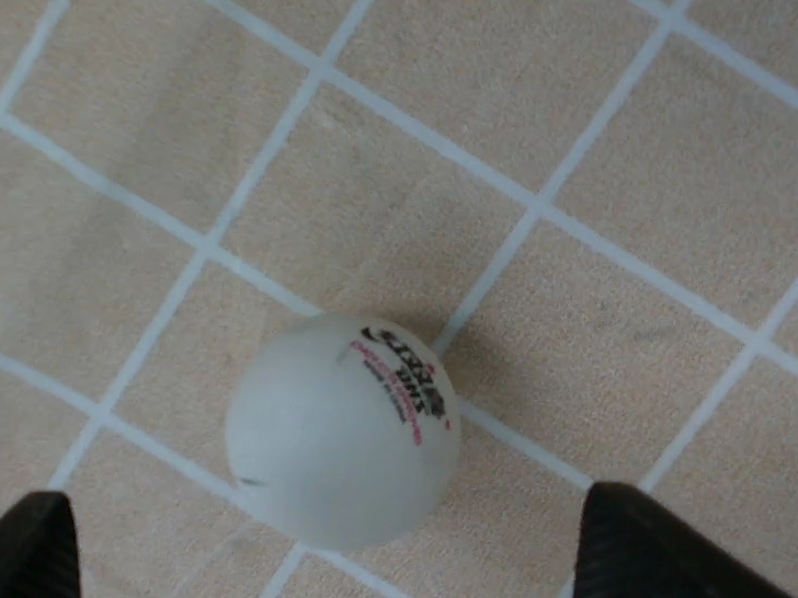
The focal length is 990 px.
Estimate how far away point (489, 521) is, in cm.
19.5
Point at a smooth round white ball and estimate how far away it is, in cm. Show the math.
Location: (344, 406)
Opposite edges: (292, 536), (398, 325)
Span in the image = √((398 − 292)² + (536 − 325)²) = 236 px
True span ≈ 3.9 cm
Depth = focal length × true span / span in the image = 990 × 3.9 / 236 = 16.4 cm
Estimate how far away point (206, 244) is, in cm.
18.9
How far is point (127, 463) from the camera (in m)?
0.197
